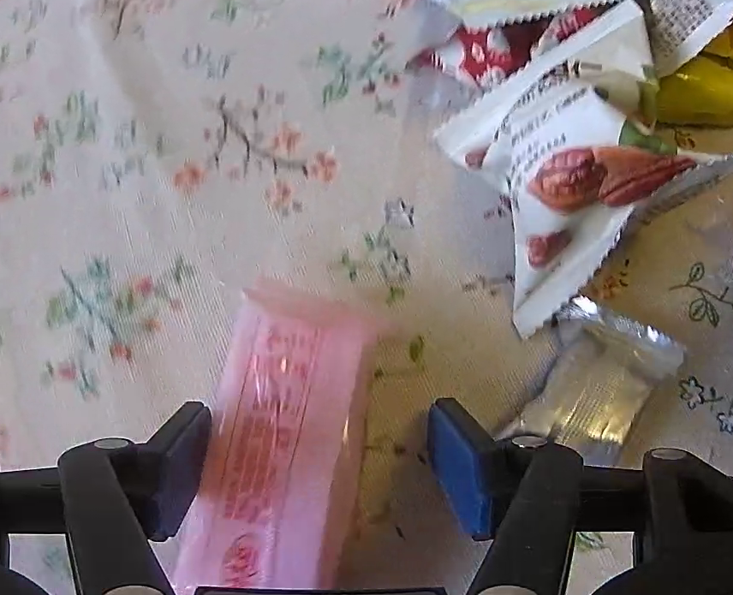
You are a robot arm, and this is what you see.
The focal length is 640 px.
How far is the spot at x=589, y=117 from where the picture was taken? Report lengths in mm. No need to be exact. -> 149
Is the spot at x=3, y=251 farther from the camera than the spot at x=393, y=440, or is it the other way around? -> spot at x=3, y=251
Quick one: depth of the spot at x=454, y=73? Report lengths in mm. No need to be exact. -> 222
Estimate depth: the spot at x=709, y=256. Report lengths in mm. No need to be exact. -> 189
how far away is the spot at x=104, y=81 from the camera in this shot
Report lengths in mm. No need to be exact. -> 231
